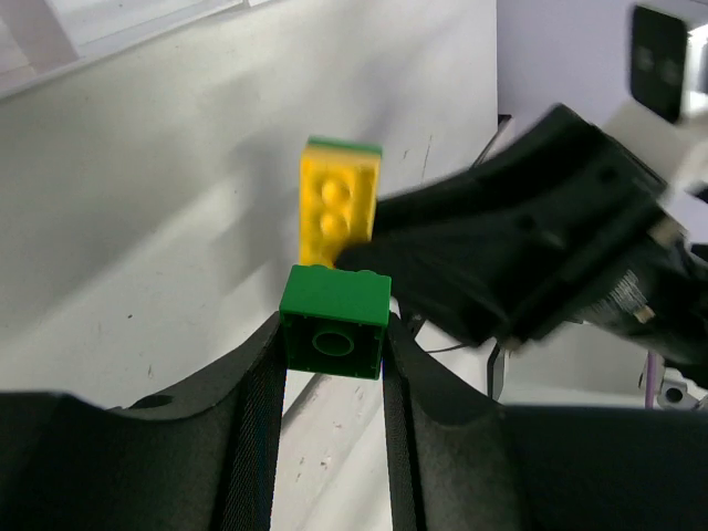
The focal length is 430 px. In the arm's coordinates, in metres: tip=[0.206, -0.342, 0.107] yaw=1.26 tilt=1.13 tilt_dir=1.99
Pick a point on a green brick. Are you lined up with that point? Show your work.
Green brick: at (333, 309)
Where the gripper would land if it went straight down: (163, 277)
Offset right in the image ≈ -0.021 m (measured in the arm's xy plane; from this camera angle, the point appears right of the landing spot)
Offset up in the image ≈ 0.013 m (measured in the arm's xy plane; from this camera angle, the point appears below the landing spot)
Image right, in the arm's axes = (cos(yaw), sin(yaw)) = (cos(1.26), sin(1.26)) = (0.306, 0.952)
Image up, in the arm's axes = (-sin(yaw), cos(yaw)) = (-0.952, 0.306)
Move = offset right * image right + offset up * image up = -0.021 * (0.306, 0.952) + 0.013 * (-0.952, 0.306) = (-0.019, -0.016) m
Target = tip + move = (0.206, -0.342) + (-0.019, -0.016) = (0.187, -0.358) m
Length of the move = sqrt((-0.019)^2 + (-0.016)^2) = 0.025 m
Lined up (within 0.02 m)? 0.025 >= 0.02, so no
